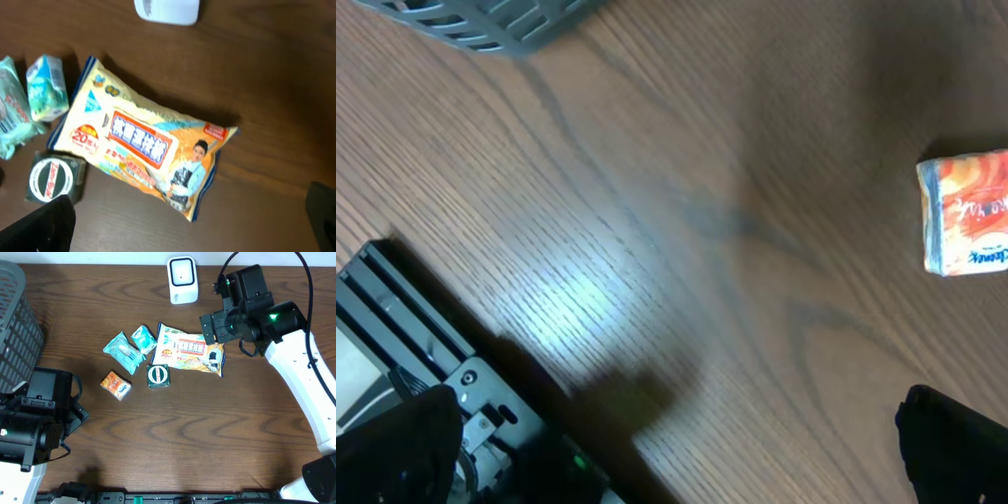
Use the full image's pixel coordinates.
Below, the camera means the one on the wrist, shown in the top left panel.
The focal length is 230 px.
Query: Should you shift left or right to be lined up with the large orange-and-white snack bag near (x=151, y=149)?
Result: Left
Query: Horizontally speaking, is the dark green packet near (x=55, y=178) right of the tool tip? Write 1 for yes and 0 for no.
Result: 0
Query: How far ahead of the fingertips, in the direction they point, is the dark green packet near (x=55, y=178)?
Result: Roughly 16.3cm
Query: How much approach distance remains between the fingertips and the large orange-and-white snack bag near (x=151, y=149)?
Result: Roughly 16.3cm
